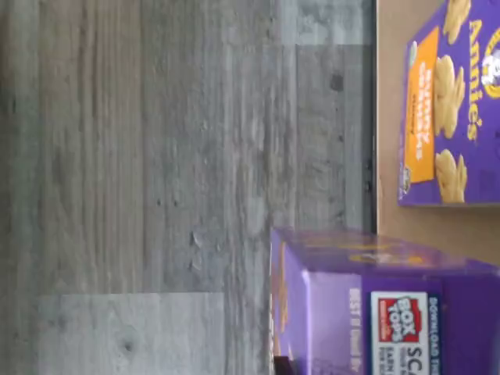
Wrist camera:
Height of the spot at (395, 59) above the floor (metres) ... 0.070
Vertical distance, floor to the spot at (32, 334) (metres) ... 0.000
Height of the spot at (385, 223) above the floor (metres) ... 0.068
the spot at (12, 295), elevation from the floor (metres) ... 0.000
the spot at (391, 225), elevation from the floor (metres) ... 0.068
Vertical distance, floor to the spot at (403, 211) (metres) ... 0.068
